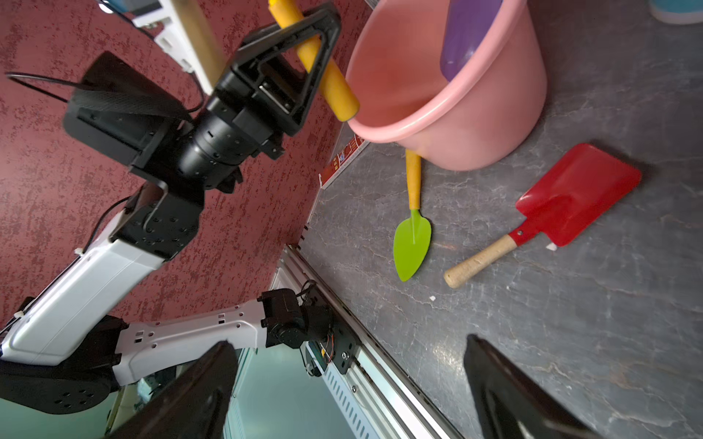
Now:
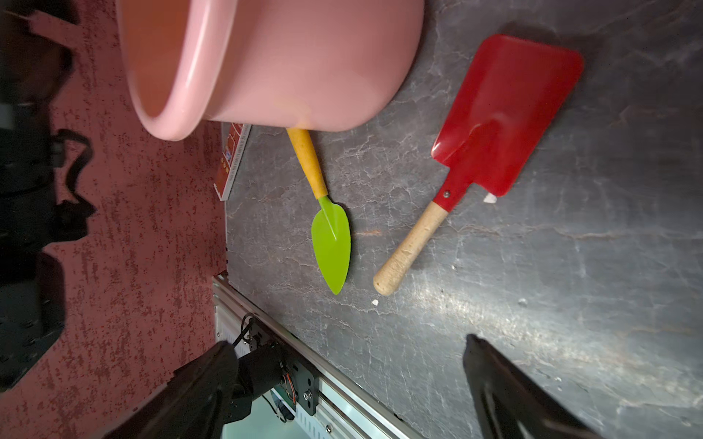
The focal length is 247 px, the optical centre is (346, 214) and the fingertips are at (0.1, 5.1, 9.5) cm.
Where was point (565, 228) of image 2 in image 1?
[603, 281]
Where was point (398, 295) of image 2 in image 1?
[455, 296]
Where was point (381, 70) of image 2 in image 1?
[499, 140]
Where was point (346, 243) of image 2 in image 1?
[423, 248]
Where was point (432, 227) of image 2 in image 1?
[502, 252]
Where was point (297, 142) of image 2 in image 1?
[411, 165]
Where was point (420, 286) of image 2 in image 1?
[476, 294]
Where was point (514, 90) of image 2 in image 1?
[589, 181]
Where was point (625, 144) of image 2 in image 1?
[660, 237]
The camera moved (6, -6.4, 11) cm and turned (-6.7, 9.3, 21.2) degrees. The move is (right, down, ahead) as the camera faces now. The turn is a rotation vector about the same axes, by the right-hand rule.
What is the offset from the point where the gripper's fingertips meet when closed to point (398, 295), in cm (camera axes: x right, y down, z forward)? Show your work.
In image 1: (455, 296)
Lens distortion: small
Without the rotation = (455, 296) rotated by (6.7, -9.3, -21.2) degrees = (424, 228)
Parallax in y = 228 - 295 = -67 px
Pixels from centre = 228 - 214 = 14 px
Depth = (focal length * move down - pixels from centre * move ahead) / parallax = (247 * (-6.4) - 14 * 11) / (-67) = (-1580.8 - 154) / (-67) = -1734.8 / (-67) = 25.9 cm
Right of the camera: about 5.4 cm
Down from the camera: about 7.8 cm
From the fingertips = (right, down, depth) - fingertips = (5.4, 7.8, 25.9) - (0.1, 5.1, 9.5) = (5.3, 2.7, 16.4) cm
Is that point where the fingertips would close? no
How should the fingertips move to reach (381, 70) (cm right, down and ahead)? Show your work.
In image 1: (499, 140)
Lens distortion: small, but non-square pixels can throw off triangulation
Depth: about 18.9 cm
Right of the camera: about 2.6 cm
Down from the camera: about -10.3 cm
From the fingertips = (right, down, depth) - fingertips = (2.6, -10.3, 18.9) - (0.1, 5.1, 9.5) = (2.5, -15.4, 9.4) cm
Is that point where the fingertips would close? no
